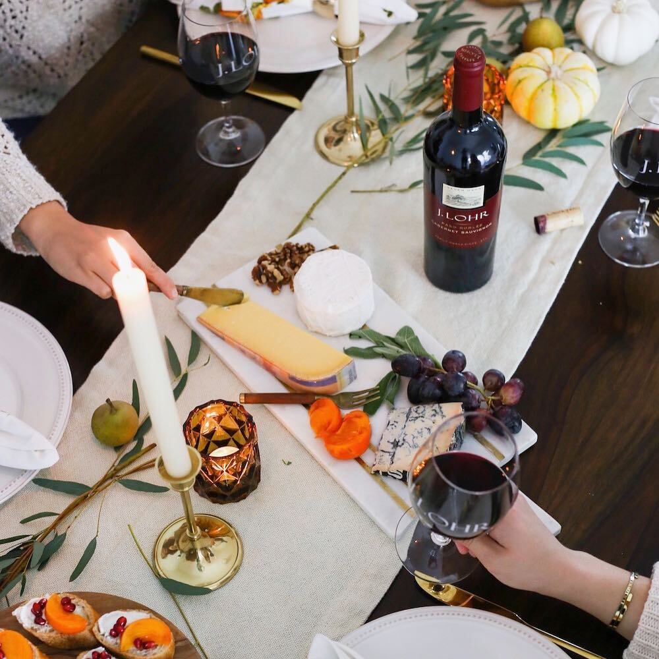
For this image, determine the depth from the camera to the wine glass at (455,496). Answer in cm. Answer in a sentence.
Looking through the camera, the wine glass at (455,496) is about 90.6 centimeters away.
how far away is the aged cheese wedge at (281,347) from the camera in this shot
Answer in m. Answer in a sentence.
The aged cheese wedge at (281,347) sits 1.156 meters from the camera.
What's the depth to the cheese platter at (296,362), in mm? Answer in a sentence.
The cheese platter at (296,362) appears at a camera distance of 1144 millimeters.
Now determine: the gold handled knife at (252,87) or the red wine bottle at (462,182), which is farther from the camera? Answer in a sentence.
Of the gold handled knife at (252,87) and the red wine bottle at (462,182), the more remote from the camera is the gold handled knife.
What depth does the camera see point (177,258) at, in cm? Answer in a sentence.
Looking through the camera, point (177,258) is about 127.5 centimeters away.
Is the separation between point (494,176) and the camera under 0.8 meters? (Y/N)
N
